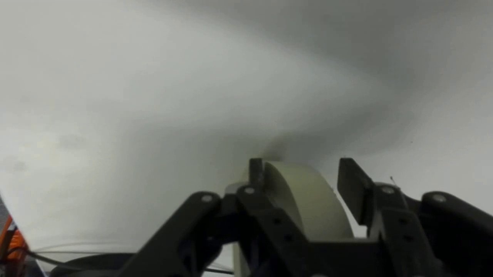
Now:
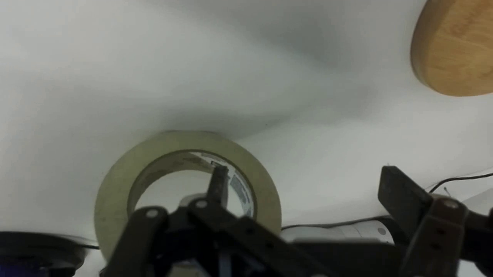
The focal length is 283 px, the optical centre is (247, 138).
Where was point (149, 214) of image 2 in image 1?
on the gripper
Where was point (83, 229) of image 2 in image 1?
hidden
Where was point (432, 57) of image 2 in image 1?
out of view
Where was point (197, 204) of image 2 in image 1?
on the gripper
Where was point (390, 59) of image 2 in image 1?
out of view
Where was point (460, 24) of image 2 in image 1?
out of view
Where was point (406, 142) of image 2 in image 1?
out of view
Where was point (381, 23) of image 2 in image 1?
out of view
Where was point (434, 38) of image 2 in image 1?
out of view
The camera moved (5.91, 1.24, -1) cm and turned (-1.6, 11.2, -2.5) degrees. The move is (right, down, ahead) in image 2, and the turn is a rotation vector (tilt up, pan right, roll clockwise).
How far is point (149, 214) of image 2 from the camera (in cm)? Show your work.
Same point in image 1: it moves with the camera, so can't triangulate
Depth ≈ 10.6 cm
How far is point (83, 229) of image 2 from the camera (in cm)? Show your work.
Same point in image 1: hidden, so can't triangulate
Depth ≈ 32.1 cm
